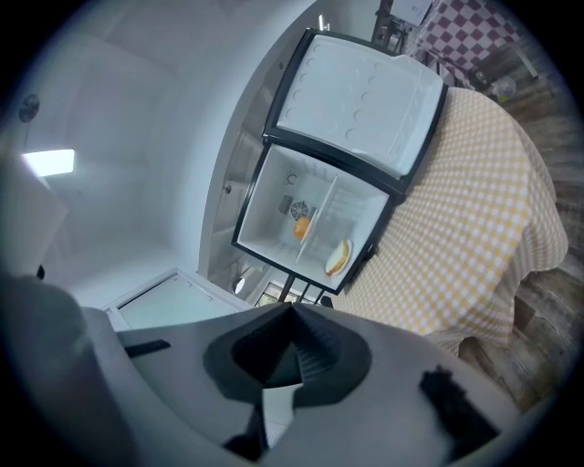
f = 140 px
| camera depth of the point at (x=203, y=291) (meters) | 1.436 |
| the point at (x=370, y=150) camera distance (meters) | 0.305 |
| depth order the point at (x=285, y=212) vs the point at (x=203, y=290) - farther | point at (x=203, y=290) |
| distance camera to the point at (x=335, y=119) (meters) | 0.294 |
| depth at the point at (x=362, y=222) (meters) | 0.508 |
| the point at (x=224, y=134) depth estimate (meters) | 1.153 |
